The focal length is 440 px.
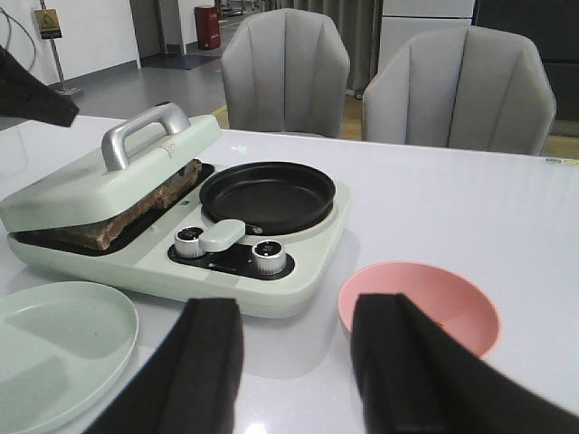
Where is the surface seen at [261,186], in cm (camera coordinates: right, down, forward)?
(-3.4, -2.7, 59.5)

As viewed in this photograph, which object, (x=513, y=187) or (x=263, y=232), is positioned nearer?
(x=263, y=232)

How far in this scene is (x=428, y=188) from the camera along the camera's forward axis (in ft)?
2.332

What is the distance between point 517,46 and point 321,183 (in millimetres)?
884

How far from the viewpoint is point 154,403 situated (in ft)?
0.232

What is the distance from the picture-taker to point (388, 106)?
1.244 metres

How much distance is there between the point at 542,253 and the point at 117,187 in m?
0.495

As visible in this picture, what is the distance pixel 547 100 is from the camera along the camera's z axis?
42.02 inches

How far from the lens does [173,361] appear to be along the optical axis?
0.081 metres

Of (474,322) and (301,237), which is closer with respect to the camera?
(474,322)

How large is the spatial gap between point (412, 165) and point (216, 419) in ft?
2.513

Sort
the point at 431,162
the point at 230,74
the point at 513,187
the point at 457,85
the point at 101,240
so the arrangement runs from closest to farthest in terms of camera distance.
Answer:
the point at 101,240, the point at 513,187, the point at 431,162, the point at 457,85, the point at 230,74

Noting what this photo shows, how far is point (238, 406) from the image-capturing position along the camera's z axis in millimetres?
366

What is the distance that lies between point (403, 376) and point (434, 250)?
0.506 meters

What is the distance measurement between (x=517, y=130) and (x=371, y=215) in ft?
2.321

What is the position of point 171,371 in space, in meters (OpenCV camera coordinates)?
(-0.020, 0.029, 0.079)

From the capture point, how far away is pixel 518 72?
3.719ft

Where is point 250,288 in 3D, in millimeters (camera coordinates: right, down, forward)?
(-34, 75, 404)

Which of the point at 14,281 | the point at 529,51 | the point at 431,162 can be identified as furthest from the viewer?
the point at 529,51

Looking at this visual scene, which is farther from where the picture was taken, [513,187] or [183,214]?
[513,187]

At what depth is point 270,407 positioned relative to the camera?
0.365 m

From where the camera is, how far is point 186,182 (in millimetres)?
585

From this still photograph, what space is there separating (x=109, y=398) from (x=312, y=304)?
8.15 inches
